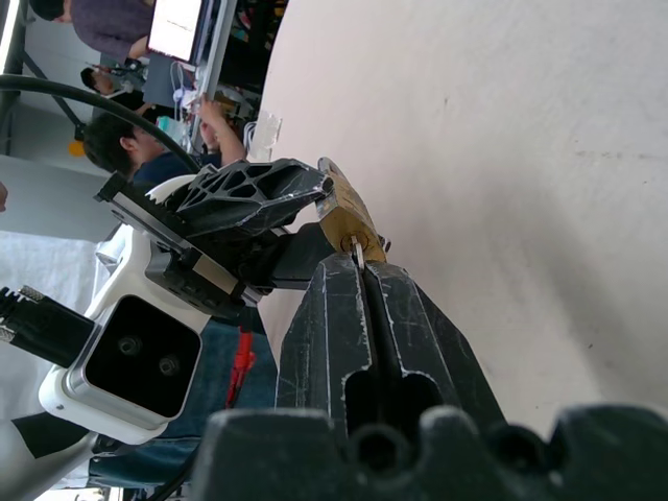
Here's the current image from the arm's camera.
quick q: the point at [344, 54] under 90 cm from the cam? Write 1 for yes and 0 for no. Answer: 1
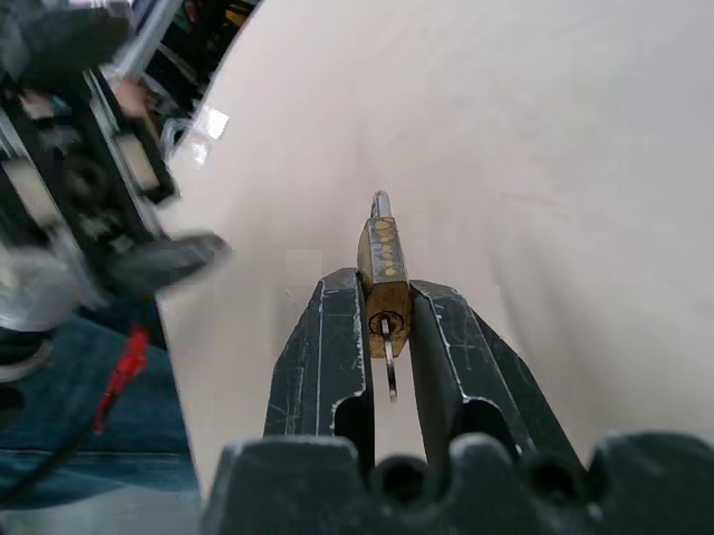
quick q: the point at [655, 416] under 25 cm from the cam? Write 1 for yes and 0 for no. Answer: 1
